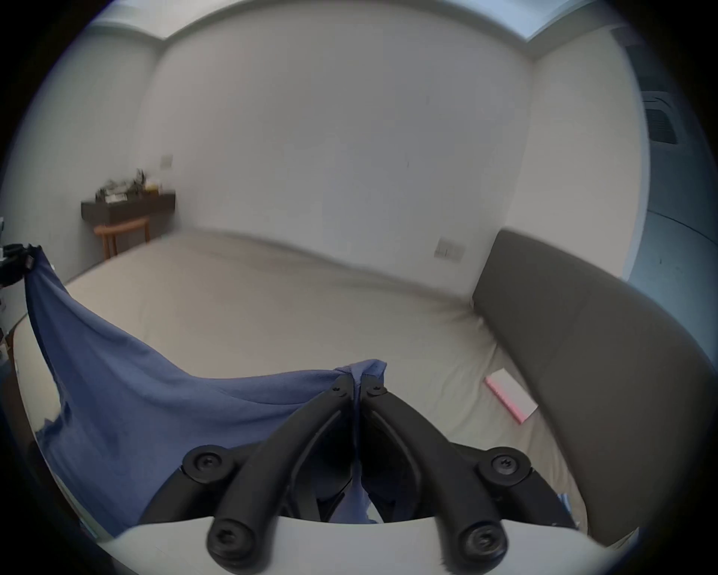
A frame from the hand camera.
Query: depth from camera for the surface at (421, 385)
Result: 54.9 cm
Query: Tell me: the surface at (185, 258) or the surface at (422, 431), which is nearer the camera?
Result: the surface at (422, 431)
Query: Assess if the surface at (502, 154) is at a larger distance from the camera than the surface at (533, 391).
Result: yes
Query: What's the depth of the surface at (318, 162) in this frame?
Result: 104.0 cm
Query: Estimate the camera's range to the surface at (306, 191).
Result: 111.6 cm
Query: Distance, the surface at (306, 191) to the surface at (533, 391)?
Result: 144.5 cm
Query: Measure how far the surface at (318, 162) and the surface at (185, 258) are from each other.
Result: 87.0 cm
